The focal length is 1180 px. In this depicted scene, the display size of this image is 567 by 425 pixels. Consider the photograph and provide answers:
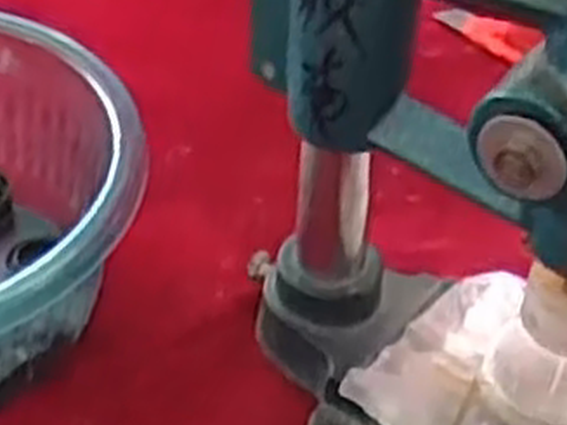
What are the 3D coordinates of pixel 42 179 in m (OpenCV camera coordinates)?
(-0.115, -0.016, 0.568)

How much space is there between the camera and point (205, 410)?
48.6cm

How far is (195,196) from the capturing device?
1.888 ft

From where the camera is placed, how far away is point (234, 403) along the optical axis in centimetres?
49.2

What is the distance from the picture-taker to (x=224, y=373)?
1.649ft

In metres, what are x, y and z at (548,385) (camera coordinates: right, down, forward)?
(0.099, 0.065, 0.437)

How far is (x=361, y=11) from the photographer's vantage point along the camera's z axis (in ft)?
1.26

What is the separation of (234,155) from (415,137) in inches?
8.03

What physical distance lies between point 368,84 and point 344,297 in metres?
0.11

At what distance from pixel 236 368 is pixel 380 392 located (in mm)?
88

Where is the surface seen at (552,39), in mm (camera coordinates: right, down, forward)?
(81, -52, 352)

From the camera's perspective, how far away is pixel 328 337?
1.573 feet

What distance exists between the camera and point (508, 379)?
438 mm

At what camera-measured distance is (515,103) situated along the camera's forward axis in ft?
1.16

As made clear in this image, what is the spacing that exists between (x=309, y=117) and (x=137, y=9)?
353 millimetres

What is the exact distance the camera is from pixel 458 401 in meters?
0.45
